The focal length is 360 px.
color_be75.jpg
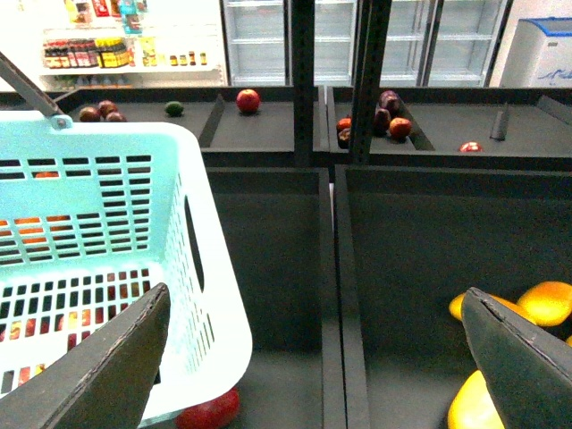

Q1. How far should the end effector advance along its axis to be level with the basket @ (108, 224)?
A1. 10.7 inches

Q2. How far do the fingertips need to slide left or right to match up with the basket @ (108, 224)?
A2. 8.4 inches left

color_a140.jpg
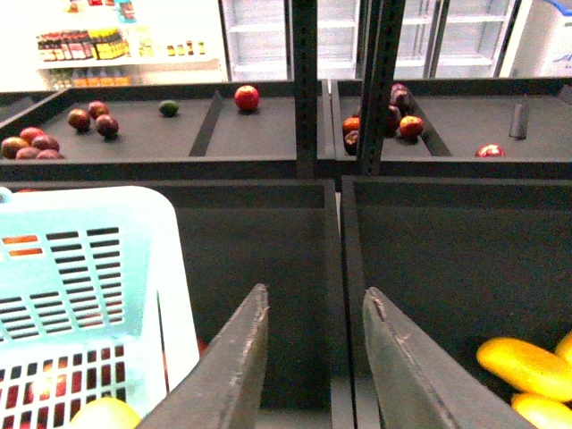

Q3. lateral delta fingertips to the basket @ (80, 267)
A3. 8.5 inches left

